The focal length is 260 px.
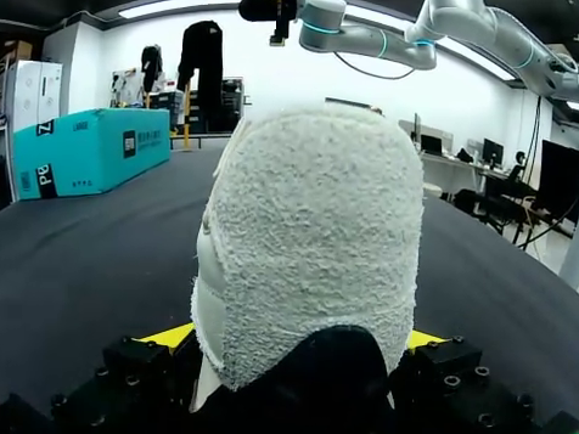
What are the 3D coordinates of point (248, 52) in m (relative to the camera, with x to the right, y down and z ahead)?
(-0.513, -2.064, 2.722)

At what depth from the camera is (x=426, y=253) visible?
250 millimetres

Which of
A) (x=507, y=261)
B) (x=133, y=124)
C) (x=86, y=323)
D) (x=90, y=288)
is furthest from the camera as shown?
(x=133, y=124)

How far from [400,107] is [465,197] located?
1530mm

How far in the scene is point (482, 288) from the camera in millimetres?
185

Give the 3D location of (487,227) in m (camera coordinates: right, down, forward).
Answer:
(0.343, 0.014, 0.350)

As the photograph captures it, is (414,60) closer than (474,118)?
Yes

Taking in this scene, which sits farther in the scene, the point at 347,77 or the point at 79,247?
the point at 347,77

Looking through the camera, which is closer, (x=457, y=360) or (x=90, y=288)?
(x=457, y=360)

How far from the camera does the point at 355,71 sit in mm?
2901

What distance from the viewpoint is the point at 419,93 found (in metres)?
3.04

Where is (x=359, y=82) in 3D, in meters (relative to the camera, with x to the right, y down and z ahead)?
(0.906, -1.785, 2.961)

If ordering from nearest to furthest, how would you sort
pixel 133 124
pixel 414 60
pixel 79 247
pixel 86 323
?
pixel 86 323 < pixel 79 247 < pixel 133 124 < pixel 414 60

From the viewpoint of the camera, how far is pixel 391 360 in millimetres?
60

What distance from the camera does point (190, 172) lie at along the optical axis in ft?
1.82

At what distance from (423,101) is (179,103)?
323.6cm

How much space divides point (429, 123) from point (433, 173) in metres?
0.77

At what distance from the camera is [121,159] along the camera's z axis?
0.43m

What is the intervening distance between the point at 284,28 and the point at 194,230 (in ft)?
1.34

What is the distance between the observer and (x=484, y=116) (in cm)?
317.2

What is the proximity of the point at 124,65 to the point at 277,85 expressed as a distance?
2.23 meters

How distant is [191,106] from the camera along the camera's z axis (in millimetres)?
2487

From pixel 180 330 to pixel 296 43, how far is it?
3474 millimetres
